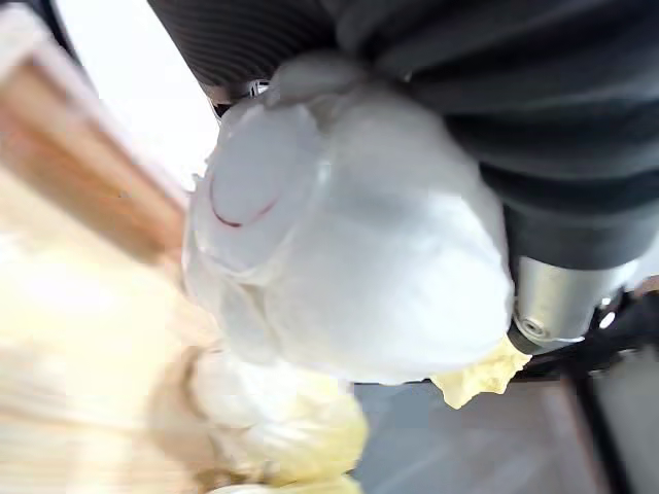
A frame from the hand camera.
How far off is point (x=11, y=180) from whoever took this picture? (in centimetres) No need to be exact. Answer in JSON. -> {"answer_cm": 16}
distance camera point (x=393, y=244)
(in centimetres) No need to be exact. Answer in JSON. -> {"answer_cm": 6}
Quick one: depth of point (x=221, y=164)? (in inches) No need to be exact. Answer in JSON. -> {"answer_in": 3}
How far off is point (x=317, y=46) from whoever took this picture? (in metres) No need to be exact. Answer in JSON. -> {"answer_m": 0.06}
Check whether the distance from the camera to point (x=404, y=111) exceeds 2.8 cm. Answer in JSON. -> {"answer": true}
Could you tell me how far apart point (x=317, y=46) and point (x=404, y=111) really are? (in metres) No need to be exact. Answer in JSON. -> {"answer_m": 0.02}
